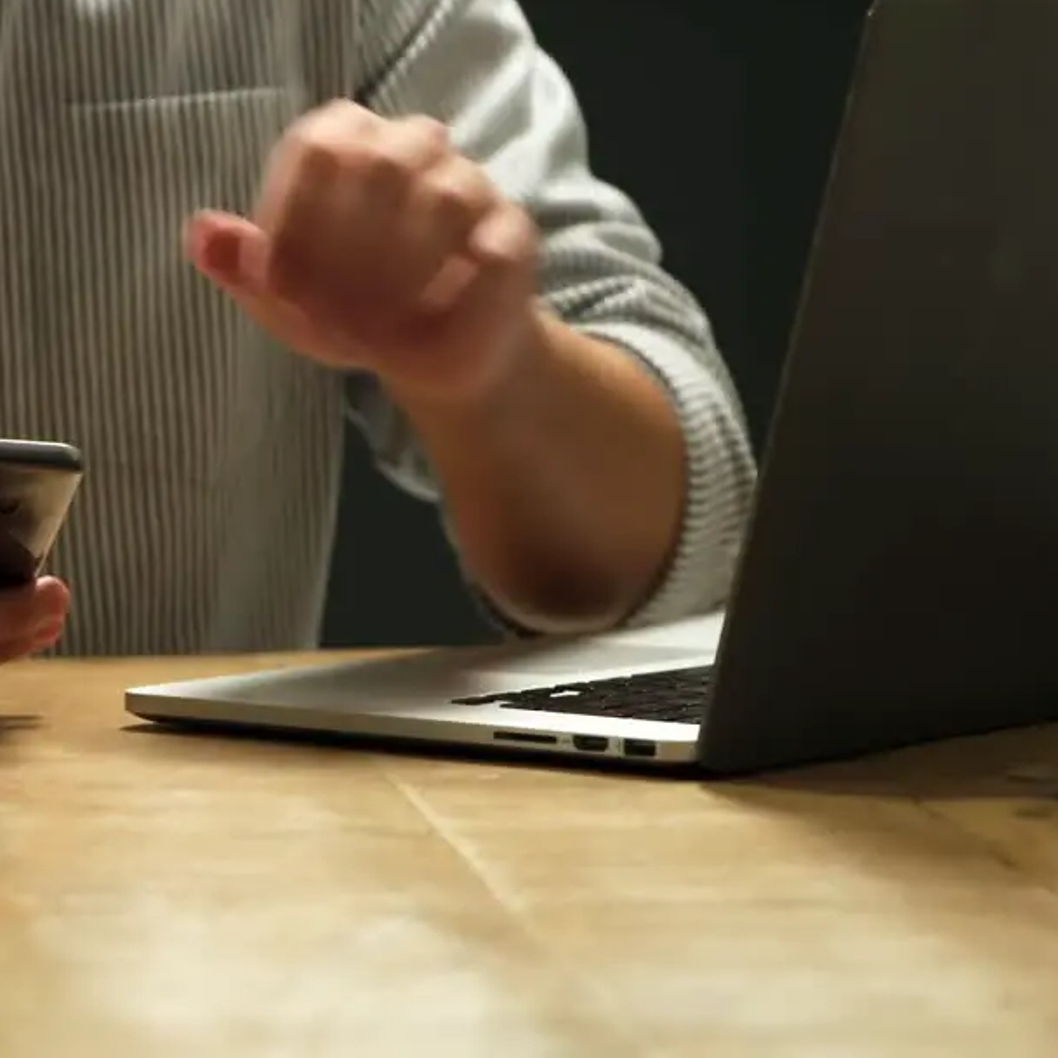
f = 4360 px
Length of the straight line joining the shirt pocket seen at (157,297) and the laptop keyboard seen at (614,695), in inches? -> 18.3 in
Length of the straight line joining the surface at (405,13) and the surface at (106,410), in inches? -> 8.4 in
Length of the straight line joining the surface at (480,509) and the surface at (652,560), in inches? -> 2.9 in
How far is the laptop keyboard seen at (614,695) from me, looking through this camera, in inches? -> 52.7 in
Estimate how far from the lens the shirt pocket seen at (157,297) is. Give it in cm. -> 175.6 cm
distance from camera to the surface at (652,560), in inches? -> 64.9 in
